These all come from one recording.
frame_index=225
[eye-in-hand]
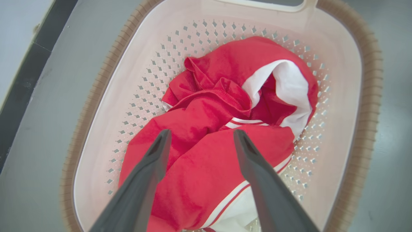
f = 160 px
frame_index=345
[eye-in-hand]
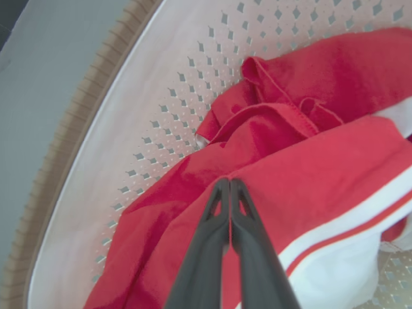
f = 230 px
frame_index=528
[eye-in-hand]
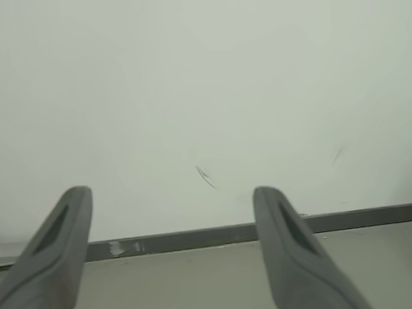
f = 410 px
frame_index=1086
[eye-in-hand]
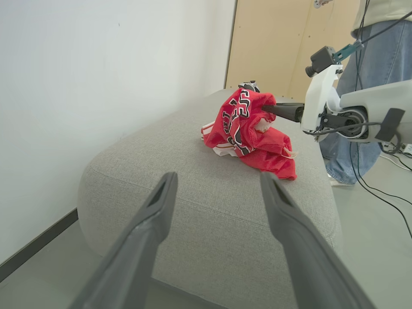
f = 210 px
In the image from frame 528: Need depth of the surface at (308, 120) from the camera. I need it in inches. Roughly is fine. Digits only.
31
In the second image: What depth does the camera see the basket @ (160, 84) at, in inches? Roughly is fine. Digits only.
7
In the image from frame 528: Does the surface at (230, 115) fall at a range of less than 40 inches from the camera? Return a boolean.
true
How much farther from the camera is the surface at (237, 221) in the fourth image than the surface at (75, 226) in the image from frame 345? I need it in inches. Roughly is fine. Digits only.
8
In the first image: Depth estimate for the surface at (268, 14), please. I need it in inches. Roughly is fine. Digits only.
6
